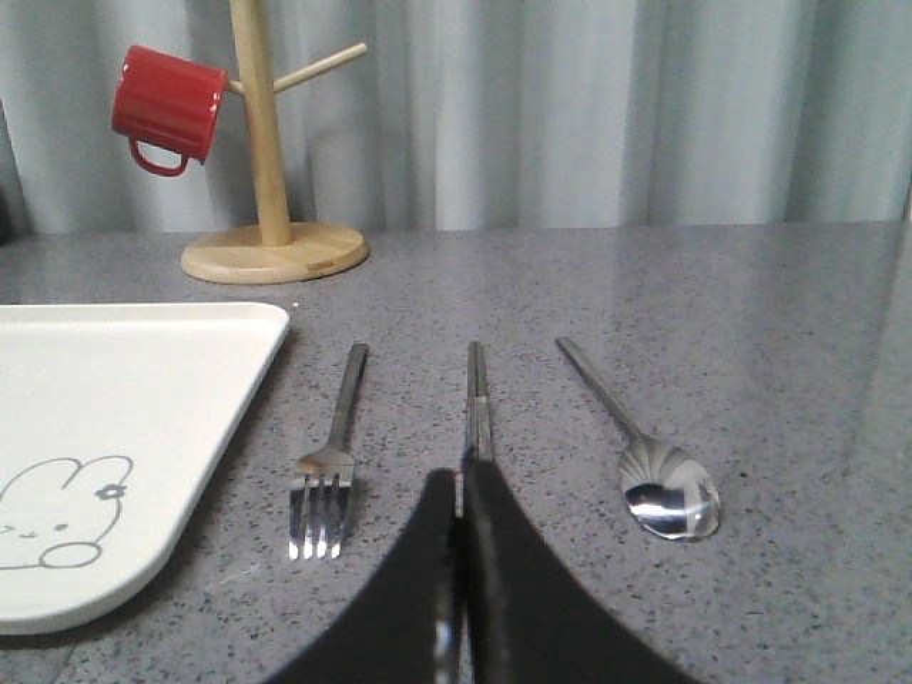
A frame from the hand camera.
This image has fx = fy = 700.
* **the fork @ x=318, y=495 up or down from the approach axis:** down
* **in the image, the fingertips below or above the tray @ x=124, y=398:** below
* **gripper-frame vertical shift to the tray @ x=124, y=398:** 9 centimetres down
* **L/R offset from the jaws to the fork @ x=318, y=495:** 5 centimetres left
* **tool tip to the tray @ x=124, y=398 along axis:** 22 centimetres
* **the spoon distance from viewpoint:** 27 centimetres
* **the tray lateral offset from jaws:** 17 centimetres left
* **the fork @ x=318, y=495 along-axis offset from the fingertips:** 13 centimetres
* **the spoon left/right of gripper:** right
